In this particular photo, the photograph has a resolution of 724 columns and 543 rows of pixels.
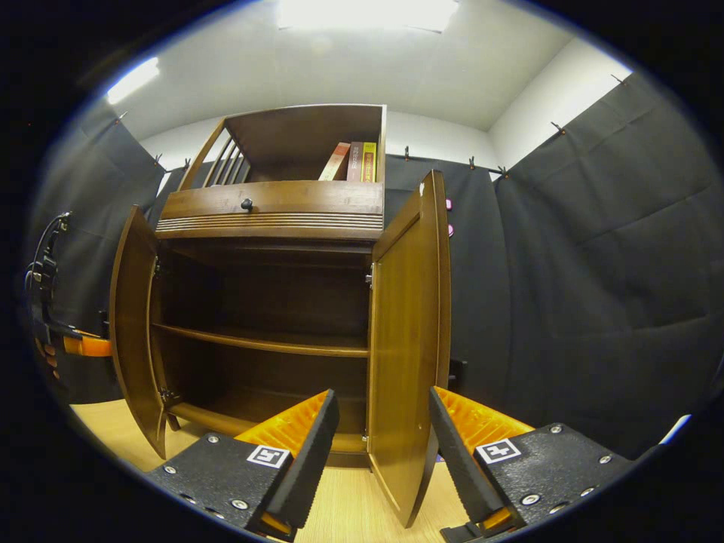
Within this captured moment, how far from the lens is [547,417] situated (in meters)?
0.517

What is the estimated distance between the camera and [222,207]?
18.42 inches

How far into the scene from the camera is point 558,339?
62.7 centimetres

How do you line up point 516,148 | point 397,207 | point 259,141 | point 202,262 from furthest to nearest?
point 516,148, point 397,207, point 259,141, point 202,262

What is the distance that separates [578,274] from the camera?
598mm

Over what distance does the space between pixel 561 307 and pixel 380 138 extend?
35.45 inches

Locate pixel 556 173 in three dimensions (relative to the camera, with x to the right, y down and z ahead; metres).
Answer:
(0.834, -0.493, 0.706)

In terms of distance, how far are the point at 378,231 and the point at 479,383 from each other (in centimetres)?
87.2

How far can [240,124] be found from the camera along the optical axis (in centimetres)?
67.2

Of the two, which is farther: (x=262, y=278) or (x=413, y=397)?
(x=262, y=278)

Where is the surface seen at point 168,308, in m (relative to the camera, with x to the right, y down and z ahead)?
(-0.545, 0.113, 0.508)

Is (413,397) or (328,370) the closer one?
(413,397)

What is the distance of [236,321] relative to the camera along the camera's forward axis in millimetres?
801

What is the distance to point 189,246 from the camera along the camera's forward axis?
0.485 metres

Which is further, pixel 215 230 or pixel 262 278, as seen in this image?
pixel 262 278

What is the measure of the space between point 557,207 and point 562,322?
0.527 metres

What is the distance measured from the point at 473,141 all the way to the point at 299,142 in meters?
1.932

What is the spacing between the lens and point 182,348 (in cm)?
56.2

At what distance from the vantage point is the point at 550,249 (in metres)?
0.761

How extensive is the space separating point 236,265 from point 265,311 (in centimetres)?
23.3

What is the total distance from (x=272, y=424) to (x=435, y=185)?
0.224 meters

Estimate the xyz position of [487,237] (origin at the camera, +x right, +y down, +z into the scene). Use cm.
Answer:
(60.2, -19.2, 103.9)

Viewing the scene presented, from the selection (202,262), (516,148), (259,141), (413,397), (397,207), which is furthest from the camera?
(516,148)
